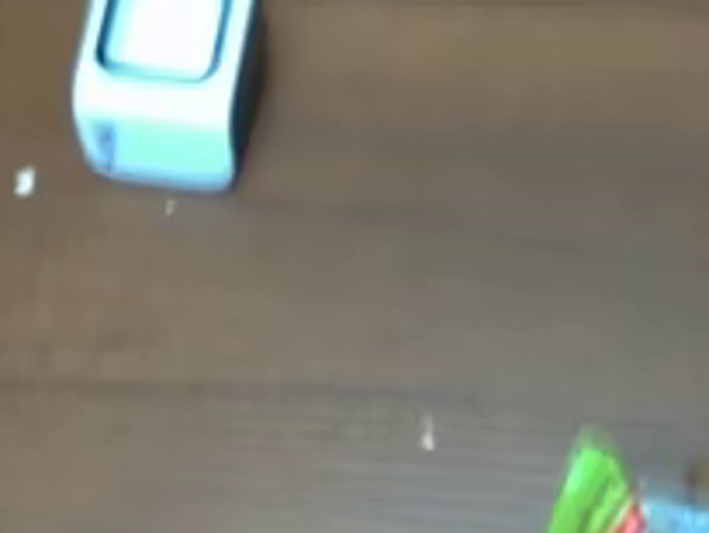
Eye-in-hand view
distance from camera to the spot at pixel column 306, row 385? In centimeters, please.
55.6 centimeters.
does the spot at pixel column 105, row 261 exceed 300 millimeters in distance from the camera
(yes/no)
Yes.
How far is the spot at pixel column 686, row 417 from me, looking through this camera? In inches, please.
21.0 inches.
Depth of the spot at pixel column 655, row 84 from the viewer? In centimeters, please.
63.7 centimeters.
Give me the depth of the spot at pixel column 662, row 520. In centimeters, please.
45.3 centimeters.
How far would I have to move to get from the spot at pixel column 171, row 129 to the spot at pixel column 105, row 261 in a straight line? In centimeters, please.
8.2 centimeters.
